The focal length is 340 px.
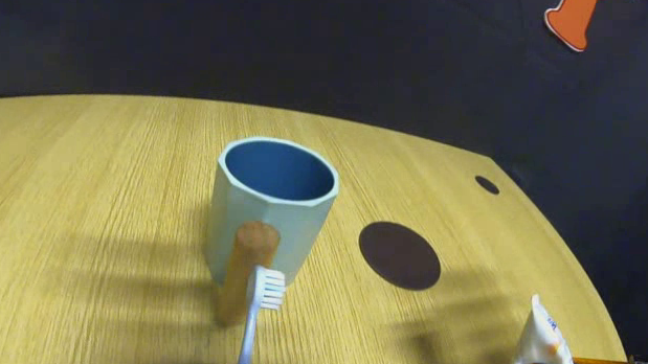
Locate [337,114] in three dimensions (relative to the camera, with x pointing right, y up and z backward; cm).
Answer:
(2.7, 13.3, -57.6)

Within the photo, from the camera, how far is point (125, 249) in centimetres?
22.5

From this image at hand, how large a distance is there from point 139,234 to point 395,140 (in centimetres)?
45.6

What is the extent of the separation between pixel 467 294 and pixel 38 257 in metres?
0.40

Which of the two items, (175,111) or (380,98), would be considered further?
(380,98)

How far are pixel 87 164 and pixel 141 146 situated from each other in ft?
0.23

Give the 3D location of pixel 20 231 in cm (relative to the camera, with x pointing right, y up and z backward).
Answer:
(-25.5, -3.7, -19.5)

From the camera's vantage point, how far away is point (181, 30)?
1.321 ft

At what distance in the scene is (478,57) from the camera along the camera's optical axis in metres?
0.51

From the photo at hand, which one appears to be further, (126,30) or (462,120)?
(462,120)

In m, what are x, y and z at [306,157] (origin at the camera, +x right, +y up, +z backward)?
(-0.012, 0.020, -0.240)

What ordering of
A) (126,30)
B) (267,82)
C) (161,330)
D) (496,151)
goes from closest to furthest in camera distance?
1. (161,330)
2. (126,30)
3. (267,82)
4. (496,151)

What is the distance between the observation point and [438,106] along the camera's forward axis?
1.904ft

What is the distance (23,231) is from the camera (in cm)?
19.7

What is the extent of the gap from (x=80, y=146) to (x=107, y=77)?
0.592 feet

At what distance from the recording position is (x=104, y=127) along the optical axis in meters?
0.36

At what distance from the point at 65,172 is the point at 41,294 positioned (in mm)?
170

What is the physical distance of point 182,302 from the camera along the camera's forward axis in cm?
20.3

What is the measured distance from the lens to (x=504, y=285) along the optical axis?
1.130 feet

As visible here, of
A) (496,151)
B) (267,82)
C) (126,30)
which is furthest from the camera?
(496,151)

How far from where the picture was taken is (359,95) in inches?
21.89

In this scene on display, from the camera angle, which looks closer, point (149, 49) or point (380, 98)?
point (149, 49)

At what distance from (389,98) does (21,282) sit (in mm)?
588
